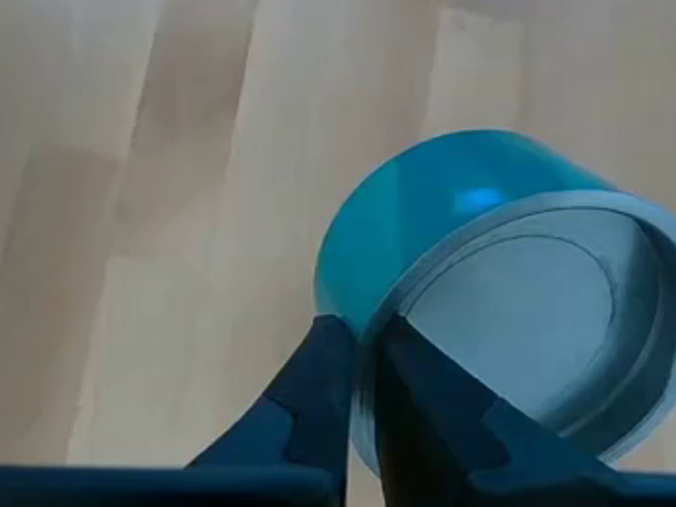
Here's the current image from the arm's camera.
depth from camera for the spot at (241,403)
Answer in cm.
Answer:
29.5 cm
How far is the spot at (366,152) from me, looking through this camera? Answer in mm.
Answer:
314 mm
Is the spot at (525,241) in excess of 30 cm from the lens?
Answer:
nope
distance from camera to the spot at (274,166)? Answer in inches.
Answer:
12.1 in
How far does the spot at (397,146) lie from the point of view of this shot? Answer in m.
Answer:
0.317 m
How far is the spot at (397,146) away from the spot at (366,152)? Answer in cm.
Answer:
1.6 cm
